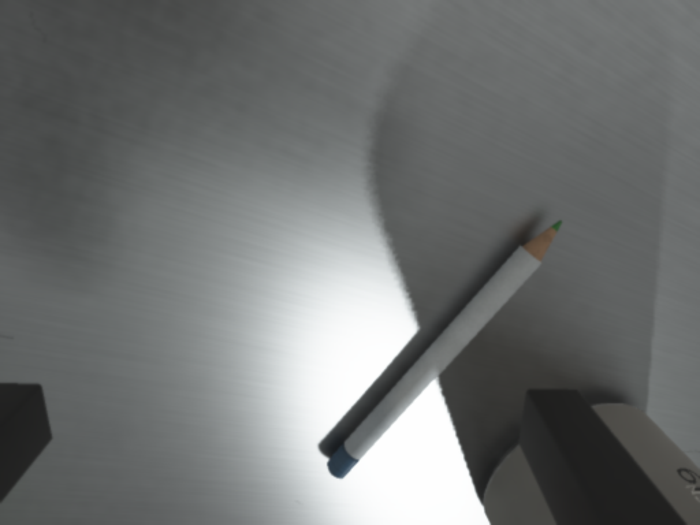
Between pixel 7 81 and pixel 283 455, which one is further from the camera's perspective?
pixel 283 455

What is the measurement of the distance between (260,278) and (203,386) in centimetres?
3.6

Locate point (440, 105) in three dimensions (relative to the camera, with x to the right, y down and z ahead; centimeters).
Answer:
(2.0, -3.5, 12.1)

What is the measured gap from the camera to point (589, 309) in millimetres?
170

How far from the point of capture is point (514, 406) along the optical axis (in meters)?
0.186

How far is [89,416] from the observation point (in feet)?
0.454

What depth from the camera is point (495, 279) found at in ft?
0.483

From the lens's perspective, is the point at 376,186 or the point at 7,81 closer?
the point at 7,81

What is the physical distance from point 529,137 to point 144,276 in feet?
0.320

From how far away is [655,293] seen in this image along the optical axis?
0.574 feet

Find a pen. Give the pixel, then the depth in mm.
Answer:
(442, 352), 153 mm

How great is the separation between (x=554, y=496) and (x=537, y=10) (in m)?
0.097

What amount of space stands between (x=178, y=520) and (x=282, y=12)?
5.91 inches

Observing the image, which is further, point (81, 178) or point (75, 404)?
point (75, 404)

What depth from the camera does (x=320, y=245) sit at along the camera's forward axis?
0.131 m

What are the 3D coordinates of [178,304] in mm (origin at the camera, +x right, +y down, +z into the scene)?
(-41, 10, 129)

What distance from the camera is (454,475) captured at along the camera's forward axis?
19.7cm

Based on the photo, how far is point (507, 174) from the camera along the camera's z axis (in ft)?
0.444
